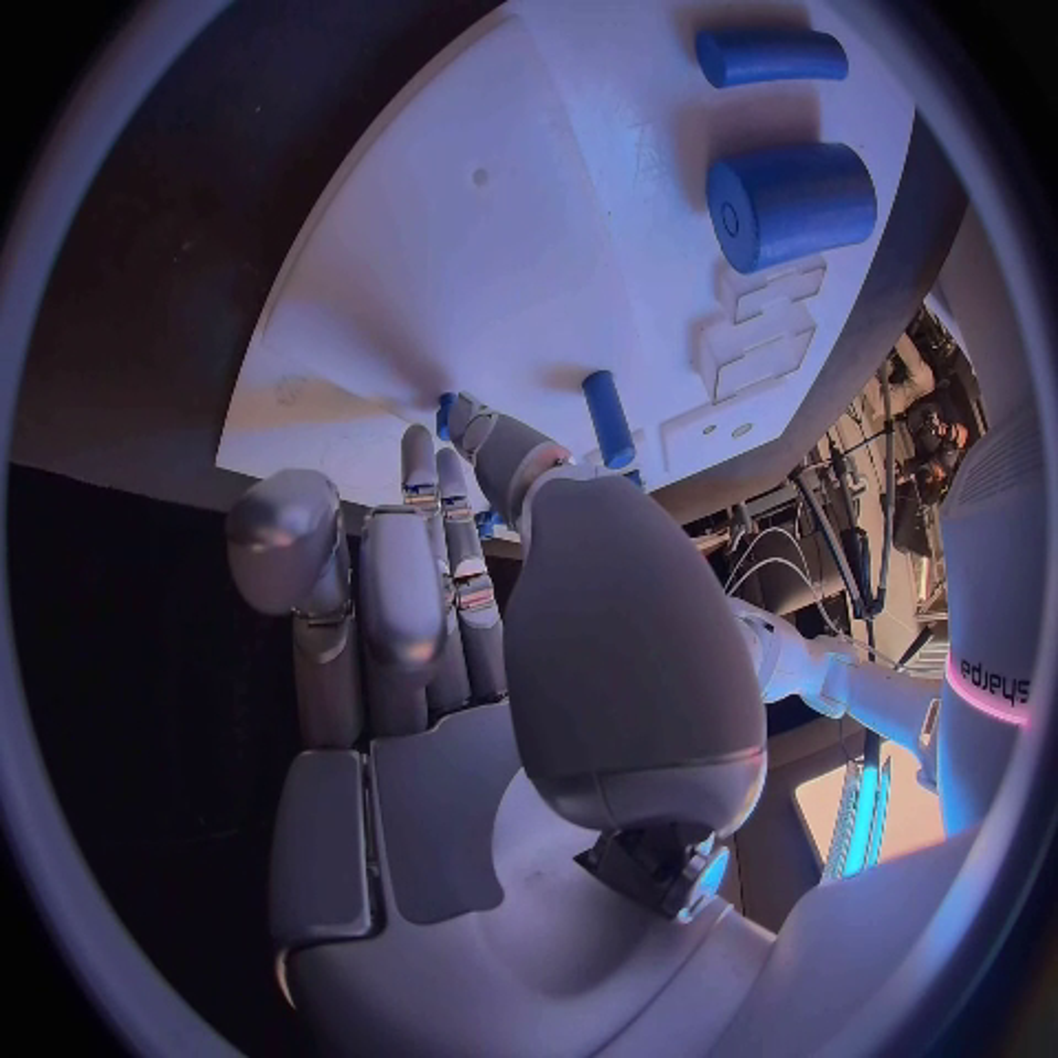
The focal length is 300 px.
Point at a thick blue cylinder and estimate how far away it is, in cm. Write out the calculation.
Pixel: (607, 417)
Edges: (596, 374), (622, 465)
Size in the image = √((622 − 596)² + (465 − 374)²) = 95 px
True size ≈ 4.1 cm
Distance from the camera = focal length × true size ÷ size in the image = 300 × 4.1 ÷ 95 = 12.9 cm
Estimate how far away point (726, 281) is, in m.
0.102
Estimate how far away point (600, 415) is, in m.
0.133
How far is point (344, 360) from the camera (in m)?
0.105
